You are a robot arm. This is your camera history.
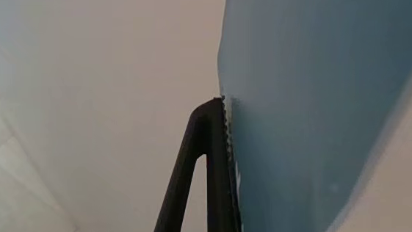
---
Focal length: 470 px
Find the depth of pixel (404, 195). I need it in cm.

29.2cm

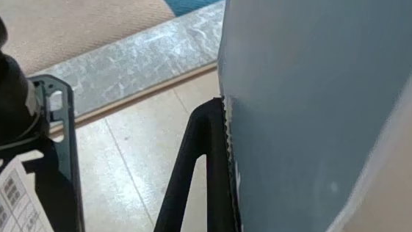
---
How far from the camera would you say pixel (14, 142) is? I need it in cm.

51.8cm

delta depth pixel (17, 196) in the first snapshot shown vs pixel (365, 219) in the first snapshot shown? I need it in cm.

75.0cm

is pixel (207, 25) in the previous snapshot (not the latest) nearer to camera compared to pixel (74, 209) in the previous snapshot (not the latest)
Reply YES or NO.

YES

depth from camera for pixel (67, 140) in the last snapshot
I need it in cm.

53.7cm

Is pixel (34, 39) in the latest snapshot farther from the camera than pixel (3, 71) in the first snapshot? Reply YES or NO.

YES

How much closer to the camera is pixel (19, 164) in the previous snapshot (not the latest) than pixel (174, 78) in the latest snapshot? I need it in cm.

17.3cm

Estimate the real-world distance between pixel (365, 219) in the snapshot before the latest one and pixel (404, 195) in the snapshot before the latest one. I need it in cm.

4.2cm

